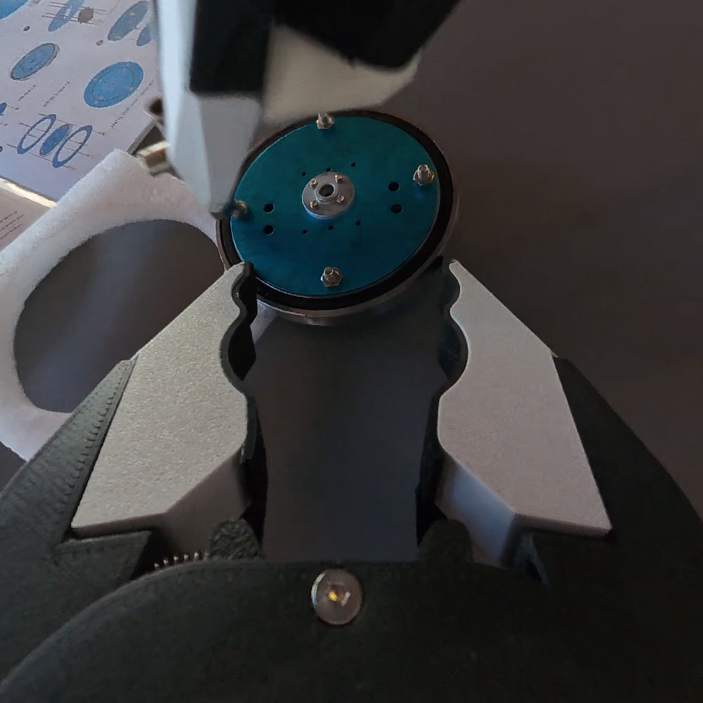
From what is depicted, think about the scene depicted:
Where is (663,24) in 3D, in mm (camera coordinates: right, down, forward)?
(143, -150, 175)

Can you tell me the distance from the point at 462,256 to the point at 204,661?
0.487ft

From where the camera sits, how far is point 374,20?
0.07 m

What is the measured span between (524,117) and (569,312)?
94 mm

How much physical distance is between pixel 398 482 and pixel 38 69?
0.34m

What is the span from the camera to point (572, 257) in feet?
0.51

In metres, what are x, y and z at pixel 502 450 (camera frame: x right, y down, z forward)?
(0.026, 0.016, 0.074)

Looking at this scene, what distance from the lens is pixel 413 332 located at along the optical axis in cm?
16.0

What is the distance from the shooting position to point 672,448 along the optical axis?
13.4cm

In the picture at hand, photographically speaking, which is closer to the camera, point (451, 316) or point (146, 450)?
point (146, 450)

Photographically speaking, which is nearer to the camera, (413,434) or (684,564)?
(684,564)

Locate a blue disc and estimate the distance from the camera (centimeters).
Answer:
[337, 234], 14.9 centimeters

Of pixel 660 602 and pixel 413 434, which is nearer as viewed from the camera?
pixel 660 602

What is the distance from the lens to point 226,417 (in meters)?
0.08

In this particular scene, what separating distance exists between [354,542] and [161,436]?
0.09 m

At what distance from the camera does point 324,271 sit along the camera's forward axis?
0.14 metres

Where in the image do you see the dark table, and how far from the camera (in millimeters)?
(663, 288), 146 millimeters

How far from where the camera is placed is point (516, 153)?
17.2cm

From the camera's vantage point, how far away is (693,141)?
158 mm
